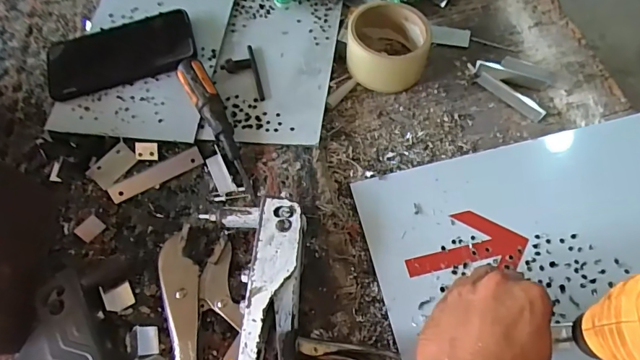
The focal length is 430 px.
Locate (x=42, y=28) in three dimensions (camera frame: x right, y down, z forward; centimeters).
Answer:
(-35.9, -19.6, 55.4)

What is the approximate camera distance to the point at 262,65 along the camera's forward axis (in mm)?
477

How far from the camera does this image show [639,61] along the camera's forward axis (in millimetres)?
1617

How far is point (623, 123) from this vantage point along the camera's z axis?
0.42 metres

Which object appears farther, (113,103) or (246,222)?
(113,103)

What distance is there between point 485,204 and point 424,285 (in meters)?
0.10

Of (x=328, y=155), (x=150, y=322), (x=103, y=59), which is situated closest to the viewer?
(x=150, y=322)

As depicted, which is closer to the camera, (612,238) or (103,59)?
(612,238)

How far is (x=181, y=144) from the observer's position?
1.461 ft

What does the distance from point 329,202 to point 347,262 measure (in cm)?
5.8

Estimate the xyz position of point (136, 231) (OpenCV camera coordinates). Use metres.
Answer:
(-0.173, 0.049, 0.404)

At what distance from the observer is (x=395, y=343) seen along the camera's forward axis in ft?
1.13

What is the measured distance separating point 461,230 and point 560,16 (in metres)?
0.31

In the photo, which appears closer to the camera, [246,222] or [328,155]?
[246,222]

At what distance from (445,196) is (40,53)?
0.51m

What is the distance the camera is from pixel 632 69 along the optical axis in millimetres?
1632

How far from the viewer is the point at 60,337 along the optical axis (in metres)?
0.34

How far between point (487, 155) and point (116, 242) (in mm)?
365

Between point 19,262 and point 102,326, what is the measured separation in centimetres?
9.1

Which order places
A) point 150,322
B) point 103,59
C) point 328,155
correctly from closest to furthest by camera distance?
1. point 150,322
2. point 328,155
3. point 103,59

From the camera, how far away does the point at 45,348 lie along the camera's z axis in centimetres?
33.5

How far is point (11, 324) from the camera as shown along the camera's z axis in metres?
0.35

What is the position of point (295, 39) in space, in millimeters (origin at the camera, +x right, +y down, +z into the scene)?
(-28, -162, 491)
